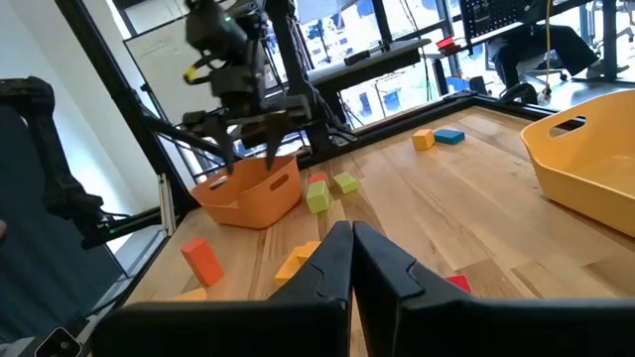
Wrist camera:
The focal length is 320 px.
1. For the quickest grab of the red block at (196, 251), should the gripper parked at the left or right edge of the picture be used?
left
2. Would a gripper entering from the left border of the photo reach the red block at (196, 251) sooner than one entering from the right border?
yes
